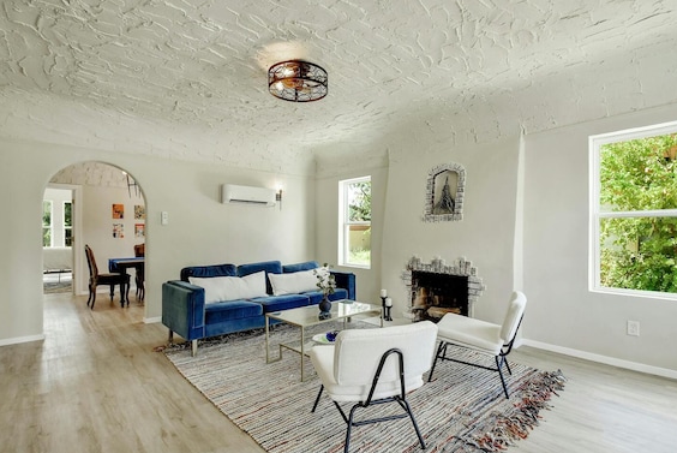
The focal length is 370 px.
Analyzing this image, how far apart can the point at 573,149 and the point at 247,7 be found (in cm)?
324

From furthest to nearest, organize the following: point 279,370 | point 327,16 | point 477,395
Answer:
1. point 279,370
2. point 477,395
3. point 327,16

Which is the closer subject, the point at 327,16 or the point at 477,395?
the point at 327,16

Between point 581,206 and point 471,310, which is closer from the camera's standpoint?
point 581,206

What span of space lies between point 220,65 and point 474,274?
3.45m

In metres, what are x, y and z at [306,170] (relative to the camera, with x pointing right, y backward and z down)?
(-0.56, -6.67, -1.01)

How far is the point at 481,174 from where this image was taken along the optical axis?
4.32 metres

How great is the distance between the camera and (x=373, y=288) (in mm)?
5859

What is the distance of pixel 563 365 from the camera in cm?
342

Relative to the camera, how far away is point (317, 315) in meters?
3.69

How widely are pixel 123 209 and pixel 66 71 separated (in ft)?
17.2

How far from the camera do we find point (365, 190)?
20.0 ft

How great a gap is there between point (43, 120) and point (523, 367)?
5528 millimetres

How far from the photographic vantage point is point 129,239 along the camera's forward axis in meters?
7.93

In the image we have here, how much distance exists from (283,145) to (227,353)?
11.3 feet

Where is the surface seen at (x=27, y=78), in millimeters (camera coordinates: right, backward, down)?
(-2718, -3272, -1291)

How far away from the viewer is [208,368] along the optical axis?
133 inches

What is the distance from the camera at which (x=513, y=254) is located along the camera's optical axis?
3988 mm

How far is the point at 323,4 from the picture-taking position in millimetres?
2235

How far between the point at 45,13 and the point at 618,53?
4082 mm

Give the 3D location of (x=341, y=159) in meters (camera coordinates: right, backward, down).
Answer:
(0.06, -6.23, -1.13)

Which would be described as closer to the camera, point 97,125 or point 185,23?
point 185,23

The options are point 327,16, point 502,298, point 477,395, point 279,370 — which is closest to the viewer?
point 327,16
